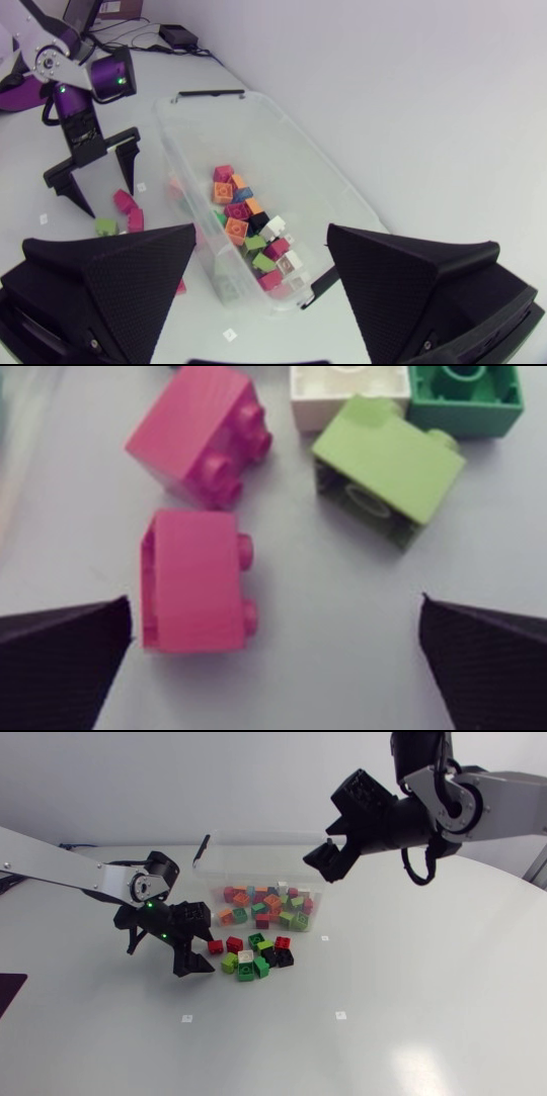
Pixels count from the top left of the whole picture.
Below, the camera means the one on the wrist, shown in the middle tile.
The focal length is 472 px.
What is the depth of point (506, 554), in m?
0.12
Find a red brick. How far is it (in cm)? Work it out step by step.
Position in the image: (194, 581)
Endpoints: (198, 510), (198, 651)
Apparent size = 651 - 510 = 141 px
Real size ≈ 3.0 cm
Distance = focal length × real size / apparent size = 472 × 3.0 / 141 = 10.0 cm
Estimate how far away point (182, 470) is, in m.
0.11
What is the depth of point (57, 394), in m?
0.16
